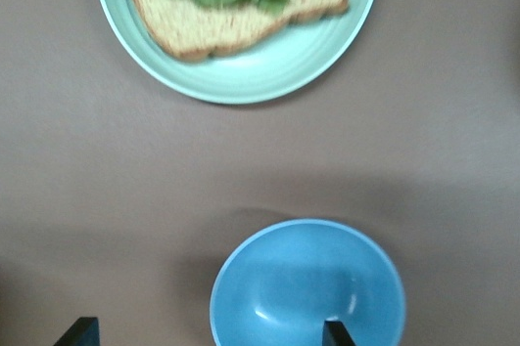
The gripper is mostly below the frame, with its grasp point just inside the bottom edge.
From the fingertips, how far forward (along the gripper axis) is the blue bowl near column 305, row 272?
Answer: 0.142 meters
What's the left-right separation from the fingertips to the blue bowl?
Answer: Right: 0.066 meters
